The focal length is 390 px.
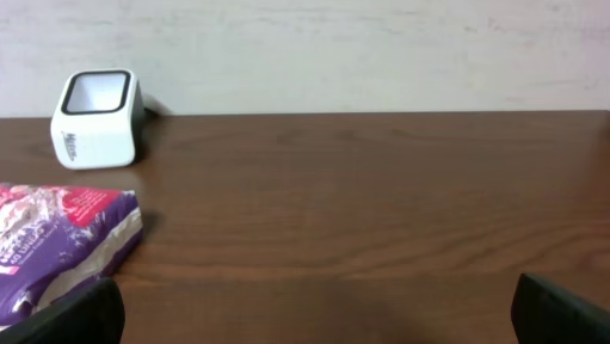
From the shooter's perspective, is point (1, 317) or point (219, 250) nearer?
point (1, 317)

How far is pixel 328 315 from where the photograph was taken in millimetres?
283

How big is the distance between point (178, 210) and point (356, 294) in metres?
0.20

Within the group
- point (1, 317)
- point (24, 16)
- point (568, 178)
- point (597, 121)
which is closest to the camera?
point (1, 317)

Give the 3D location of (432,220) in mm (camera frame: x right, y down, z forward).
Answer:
(125, 47, 376)

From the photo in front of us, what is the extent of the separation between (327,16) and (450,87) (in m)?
0.22

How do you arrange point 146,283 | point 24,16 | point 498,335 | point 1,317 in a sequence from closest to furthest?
1. point 1,317
2. point 498,335
3. point 146,283
4. point 24,16

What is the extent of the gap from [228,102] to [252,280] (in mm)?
346

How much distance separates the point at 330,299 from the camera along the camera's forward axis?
0.30m

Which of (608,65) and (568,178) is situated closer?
(568,178)

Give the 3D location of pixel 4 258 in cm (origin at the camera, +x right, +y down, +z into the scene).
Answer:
(-19.7, 5.7, 25.5)

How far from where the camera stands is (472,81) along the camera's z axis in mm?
587

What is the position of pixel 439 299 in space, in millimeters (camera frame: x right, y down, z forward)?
(104, 98, 295)

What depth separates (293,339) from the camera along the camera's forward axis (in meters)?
0.27

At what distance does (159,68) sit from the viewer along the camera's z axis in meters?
0.56

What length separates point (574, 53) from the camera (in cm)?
56.9

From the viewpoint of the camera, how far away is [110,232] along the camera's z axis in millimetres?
307

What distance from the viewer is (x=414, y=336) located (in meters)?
0.27

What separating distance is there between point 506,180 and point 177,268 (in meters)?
0.36

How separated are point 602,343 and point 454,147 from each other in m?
0.47

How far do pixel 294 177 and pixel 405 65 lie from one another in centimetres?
26.3

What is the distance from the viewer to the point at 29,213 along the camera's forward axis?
0.968 feet

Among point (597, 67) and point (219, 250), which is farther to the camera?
point (597, 67)
